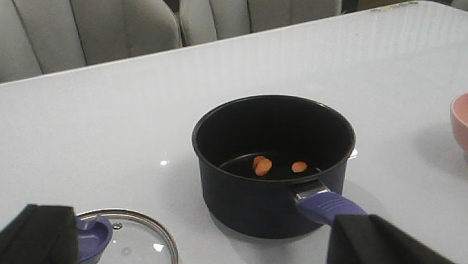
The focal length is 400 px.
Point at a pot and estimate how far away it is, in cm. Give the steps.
Location: (282, 203)
Opposite edges: (201, 180), (352, 150)
Apparent span = sqrt((352 - 201)^2 + (180 - 150)^2) = 154 px
Physical span ≈ 15.5 cm
Distance = focal length * physical span / apparent span = 400 * 15.5 / 154 = 40.3 cm
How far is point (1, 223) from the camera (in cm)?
47.9
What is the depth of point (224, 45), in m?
0.901
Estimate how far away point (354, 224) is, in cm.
9.7
